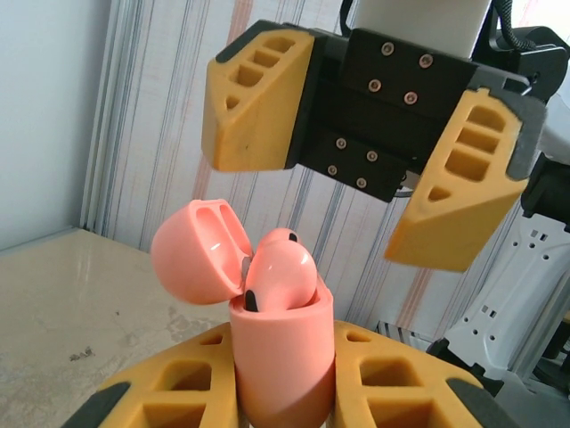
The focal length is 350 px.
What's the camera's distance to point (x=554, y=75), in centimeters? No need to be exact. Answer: approx. 22 cm
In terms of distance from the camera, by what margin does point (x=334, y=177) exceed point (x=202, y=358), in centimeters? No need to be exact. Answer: approx. 11 cm
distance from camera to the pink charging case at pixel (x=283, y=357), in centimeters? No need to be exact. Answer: approx. 6 cm
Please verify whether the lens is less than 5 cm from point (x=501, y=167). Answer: no
